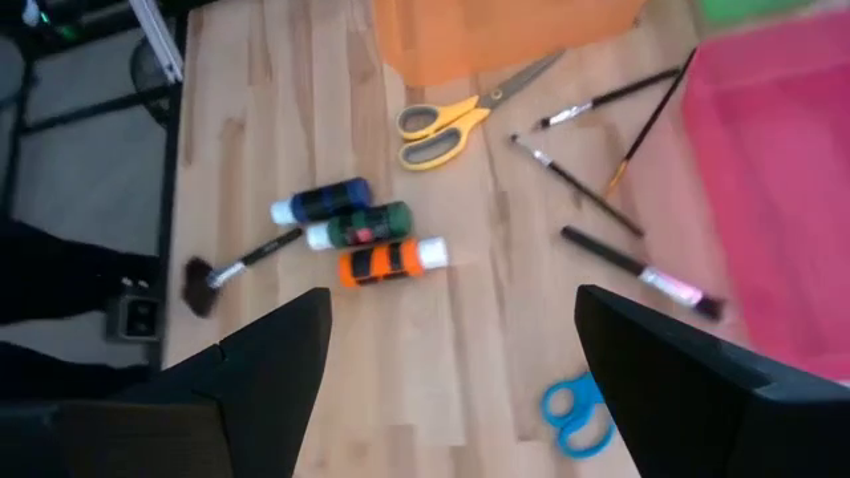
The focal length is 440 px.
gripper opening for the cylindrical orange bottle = 1.2 inches
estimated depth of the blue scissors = 13.7 inches
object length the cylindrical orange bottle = 4.1 inches
